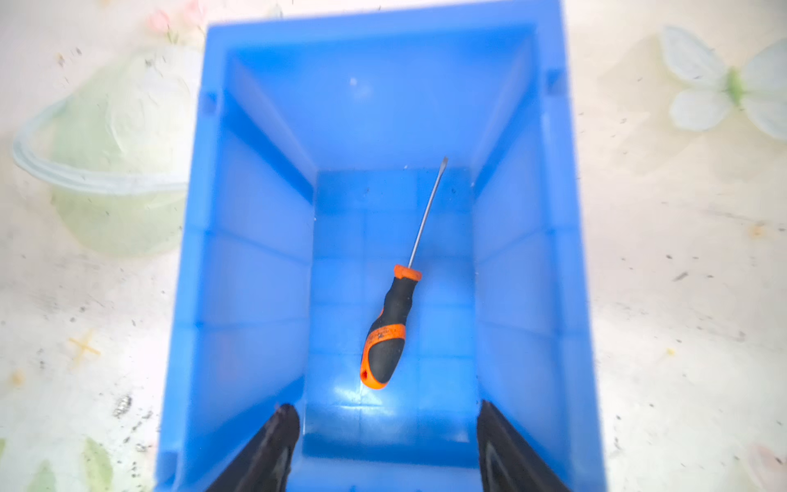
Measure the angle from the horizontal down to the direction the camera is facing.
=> 79°
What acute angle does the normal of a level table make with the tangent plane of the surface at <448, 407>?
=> 88°
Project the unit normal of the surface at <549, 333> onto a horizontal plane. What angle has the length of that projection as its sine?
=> 84°
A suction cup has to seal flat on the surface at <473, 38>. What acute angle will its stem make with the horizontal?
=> 8°
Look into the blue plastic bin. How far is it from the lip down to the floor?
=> 10.8 cm
